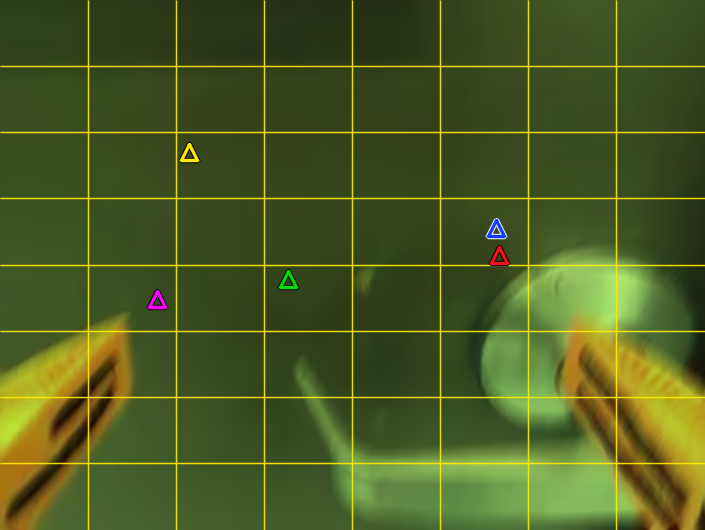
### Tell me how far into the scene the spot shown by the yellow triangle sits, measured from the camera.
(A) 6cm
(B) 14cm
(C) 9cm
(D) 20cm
D

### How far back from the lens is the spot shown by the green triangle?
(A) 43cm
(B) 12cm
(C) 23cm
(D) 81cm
C

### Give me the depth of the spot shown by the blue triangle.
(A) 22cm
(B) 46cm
A

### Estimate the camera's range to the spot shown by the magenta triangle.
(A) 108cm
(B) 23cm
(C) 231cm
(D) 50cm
B

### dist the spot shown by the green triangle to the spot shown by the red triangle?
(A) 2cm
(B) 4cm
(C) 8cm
C

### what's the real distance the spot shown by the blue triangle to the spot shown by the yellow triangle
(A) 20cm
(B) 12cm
B

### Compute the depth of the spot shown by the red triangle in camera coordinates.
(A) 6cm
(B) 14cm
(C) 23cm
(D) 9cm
C

